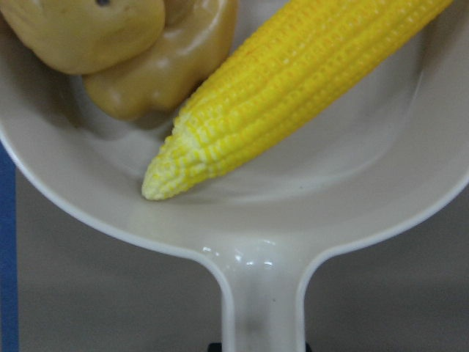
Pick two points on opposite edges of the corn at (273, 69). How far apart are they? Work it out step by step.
Actual span ≈ 4.5 cm
Opposite edges: (248, 38), (312, 116)
Span in the image = √((312 − 248)² + (116 − 38)²) = 101 px
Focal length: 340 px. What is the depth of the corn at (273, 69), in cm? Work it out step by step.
Distance = focal length × actual span ÷ span in the image = 340 × 4.5 ÷ 101 = 15.1 cm
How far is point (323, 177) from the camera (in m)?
0.19
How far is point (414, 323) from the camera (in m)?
0.23
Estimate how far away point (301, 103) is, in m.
0.14
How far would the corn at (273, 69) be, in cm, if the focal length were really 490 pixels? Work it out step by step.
Distance = focal length × actual span ÷ span in the image = 490 × 4.5 ÷ 101 = 21.8 cm
